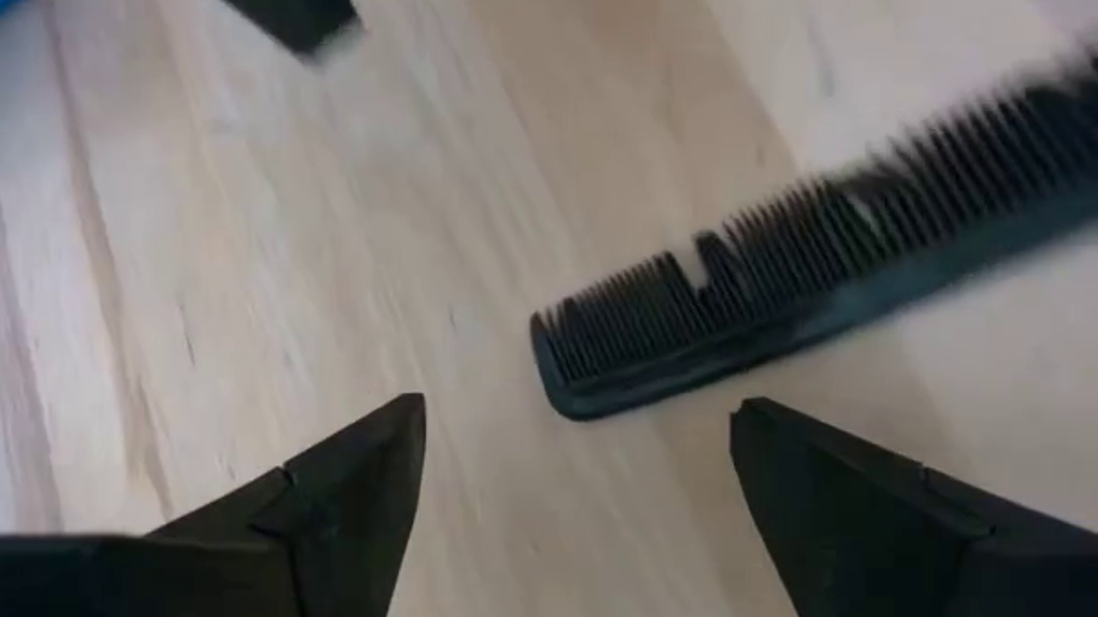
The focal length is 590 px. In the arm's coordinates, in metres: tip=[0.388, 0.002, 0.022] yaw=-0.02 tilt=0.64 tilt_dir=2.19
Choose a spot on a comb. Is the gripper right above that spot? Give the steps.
Comb: pixel (807, 286)
Spot straight below the gripper: (600, 413)
Gap right in the picture ~ 0.042 m
Gap up in the picture ~ 0.024 m
Picture right, in the arm's axes = (cos(yaw), sin(yaw)) = (cos(-0.02), sin(-0.02)) = (1.000, -0.020)
Picture up, in the arm's axes = (-sin(yaw), cos(yaw)) = (0.020, 1.000)
Move = gap right * picture right + gap up * picture up = 0.042 * (1.000, -0.020) + 0.024 * (0.020, 1.000) = (0.042, 0.023) m
Target = tip + move = (0.388, 0.002) + (0.042, 0.023) = (0.430, 0.025) m
Length of the move = sqrt(0.042**2 + 0.023**2) = 0.048 m
Lined up (within 0.02 m)? 0.048 >= 0.02, so no
